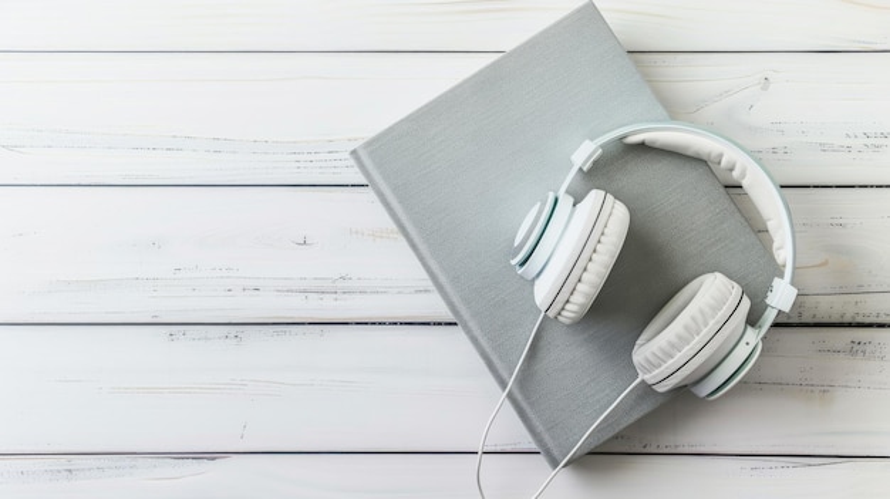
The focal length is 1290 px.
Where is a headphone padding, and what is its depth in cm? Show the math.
Pixel: (597, 266)
Edge pixels: (567, 323), (626, 206)
Size in the image = sqrt((626 - 567)**2 + (323 - 206)**2) = 131 px
Physical size ~ 7.2 cm
Depth = focal length * physical size / size in the image = 1290 * 7.2 / 131 = 70.9 cm
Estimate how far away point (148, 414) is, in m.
0.813
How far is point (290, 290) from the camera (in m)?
0.819
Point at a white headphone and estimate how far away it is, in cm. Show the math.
Pixel: (701, 306)
Edge pixels: (550, 192), (761, 334)
Size in the image = sqrt((761 - 550)**2 + (334 - 192)**2) = 254 px
Physical size ~ 14.3 cm
Depth = focal length * physical size / size in the image = 1290 * 14.3 / 254 = 72.6 cm
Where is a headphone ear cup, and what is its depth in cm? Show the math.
Pixel: (583, 258)
Edge pixels: (553, 316), (613, 198)
Size in the image = sqrt((613 - 553)**2 + (316 - 198)**2) = 132 px
Physical size ~ 7.3 cm
Depth = focal length * physical size / size in the image = 1290 * 7.3 / 132 = 71.3 cm
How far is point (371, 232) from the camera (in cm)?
82.0
